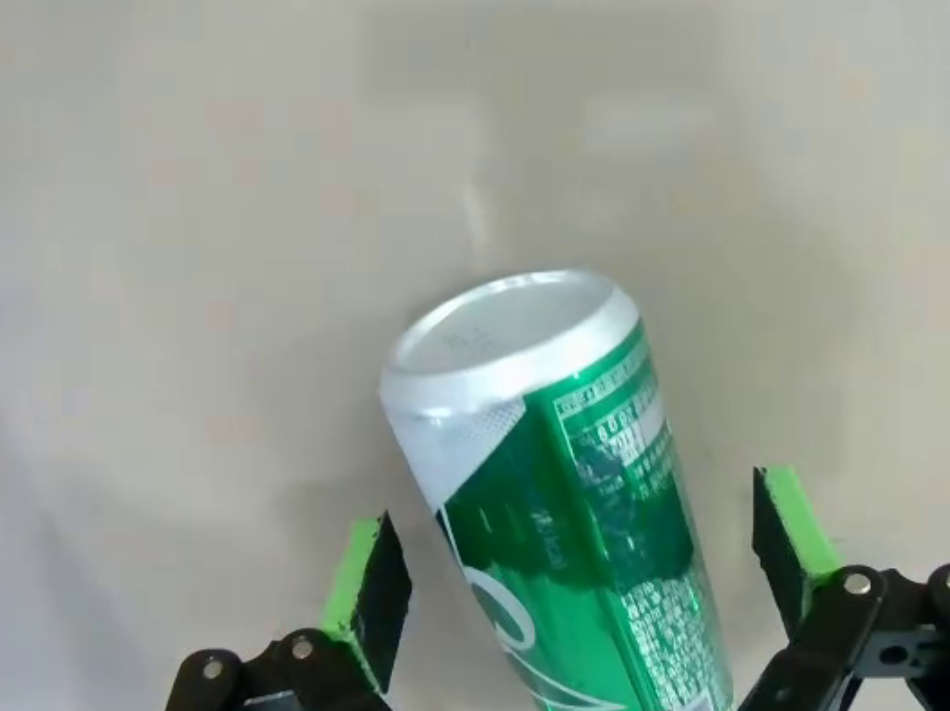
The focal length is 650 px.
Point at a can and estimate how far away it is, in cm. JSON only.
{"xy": [519, 392], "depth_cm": 11.0}
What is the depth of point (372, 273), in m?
0.137
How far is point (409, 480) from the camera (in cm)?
14.9
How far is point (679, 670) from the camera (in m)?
0.123
